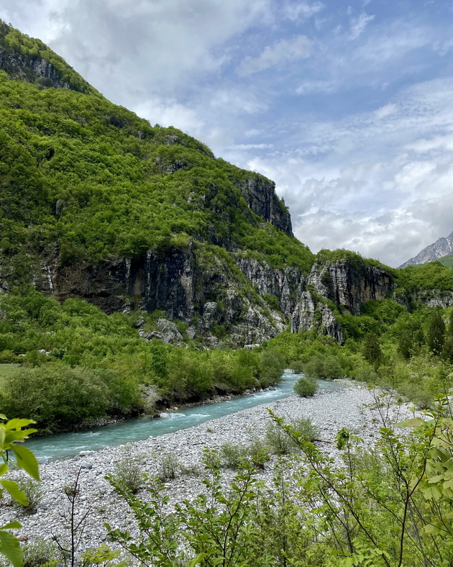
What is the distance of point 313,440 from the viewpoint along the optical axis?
17375mm

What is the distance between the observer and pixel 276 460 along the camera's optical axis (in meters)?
15.3

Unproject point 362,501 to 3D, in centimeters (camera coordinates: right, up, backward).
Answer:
(193, -310, -493)

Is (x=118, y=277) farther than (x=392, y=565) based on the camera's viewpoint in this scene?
Yes

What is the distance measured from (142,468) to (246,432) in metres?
8.09

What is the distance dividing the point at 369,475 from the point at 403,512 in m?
1.94

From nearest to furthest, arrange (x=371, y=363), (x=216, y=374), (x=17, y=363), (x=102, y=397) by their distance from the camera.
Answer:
(x=102, y=397)
(x=17, y=363)
(x=216, y=374)
(x=371, y=363)

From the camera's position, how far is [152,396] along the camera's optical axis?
3219cm

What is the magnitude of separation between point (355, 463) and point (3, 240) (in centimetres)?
6975

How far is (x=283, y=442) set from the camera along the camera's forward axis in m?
15.9

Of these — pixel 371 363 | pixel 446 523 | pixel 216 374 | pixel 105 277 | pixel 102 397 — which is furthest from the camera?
pixel 105 277

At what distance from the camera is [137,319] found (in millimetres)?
73562

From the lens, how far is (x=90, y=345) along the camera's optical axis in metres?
39.9

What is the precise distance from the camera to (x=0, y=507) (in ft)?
34.6

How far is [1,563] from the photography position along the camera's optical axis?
6.04 meters

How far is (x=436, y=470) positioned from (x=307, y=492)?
3777 mm

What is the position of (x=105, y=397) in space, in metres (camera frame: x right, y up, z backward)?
(-9.21, -8.66, -26.27)

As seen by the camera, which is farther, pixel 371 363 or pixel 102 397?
pixel 371 363

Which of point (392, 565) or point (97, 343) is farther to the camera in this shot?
point (97, 343)

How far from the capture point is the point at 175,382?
35.1 meters

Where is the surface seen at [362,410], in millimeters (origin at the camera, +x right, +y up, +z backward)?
(10163, -9516, -25922)

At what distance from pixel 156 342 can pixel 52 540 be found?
4664 centimetres

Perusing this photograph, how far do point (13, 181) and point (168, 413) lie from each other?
214ft
